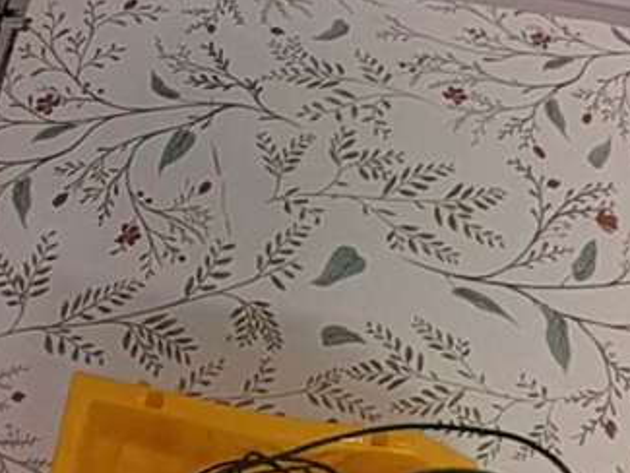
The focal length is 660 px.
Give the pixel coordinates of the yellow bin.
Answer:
[111, 452]

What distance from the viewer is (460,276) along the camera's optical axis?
0.364m

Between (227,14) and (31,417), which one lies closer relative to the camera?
(31,417)

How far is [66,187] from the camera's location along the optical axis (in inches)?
14.28

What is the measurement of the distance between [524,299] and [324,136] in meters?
0.151

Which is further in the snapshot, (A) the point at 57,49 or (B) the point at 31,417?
(A) the point at 57,49

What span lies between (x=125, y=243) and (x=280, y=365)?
0.107 metres

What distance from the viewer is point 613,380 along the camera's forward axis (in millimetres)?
346

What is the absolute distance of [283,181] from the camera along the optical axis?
378 millimetres

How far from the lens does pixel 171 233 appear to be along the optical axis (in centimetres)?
35.8

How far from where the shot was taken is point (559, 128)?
0.414 m

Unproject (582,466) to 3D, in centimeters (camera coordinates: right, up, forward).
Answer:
(14.3, -12.7, 32.5)

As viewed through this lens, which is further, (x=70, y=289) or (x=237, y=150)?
(x=237, y=150)

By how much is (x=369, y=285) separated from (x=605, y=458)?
165 millimetres

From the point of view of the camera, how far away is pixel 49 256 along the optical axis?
0.345 m

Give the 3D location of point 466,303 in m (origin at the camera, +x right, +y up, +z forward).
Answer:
(0.083, -0.037, 0.358)

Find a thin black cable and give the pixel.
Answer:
[458,427]

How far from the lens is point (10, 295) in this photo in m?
0.334

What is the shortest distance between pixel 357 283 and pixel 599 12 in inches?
12.10
